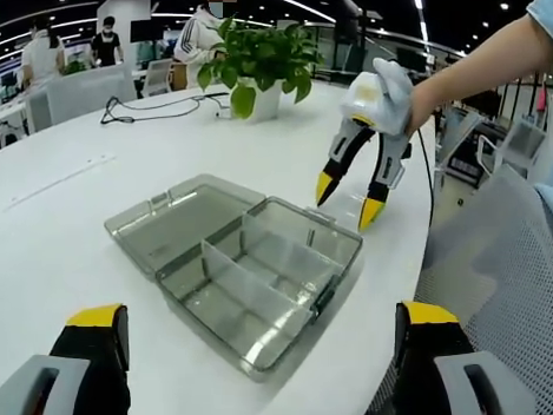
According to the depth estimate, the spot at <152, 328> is 0.18 meters from the camera.
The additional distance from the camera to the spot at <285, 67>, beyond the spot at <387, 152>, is 0.31 meters.
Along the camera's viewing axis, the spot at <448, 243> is 0.28 meters out.
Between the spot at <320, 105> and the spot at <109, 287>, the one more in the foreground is the spot at <109, 287>.
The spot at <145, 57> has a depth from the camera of 2.76 meters.
